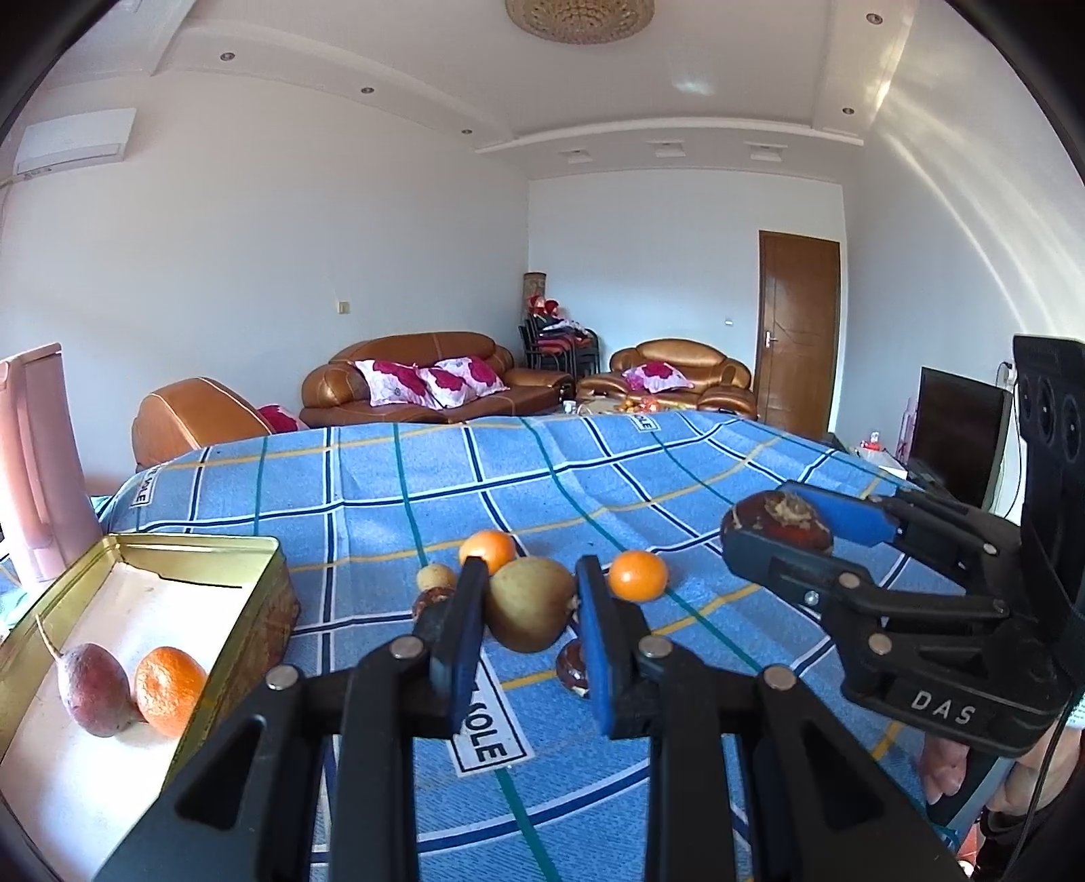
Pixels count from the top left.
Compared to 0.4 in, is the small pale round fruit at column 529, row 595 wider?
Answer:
Yes
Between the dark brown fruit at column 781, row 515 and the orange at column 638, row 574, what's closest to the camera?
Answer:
That would be the dark brown fruit.
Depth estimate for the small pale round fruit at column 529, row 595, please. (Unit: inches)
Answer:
4.0 in.
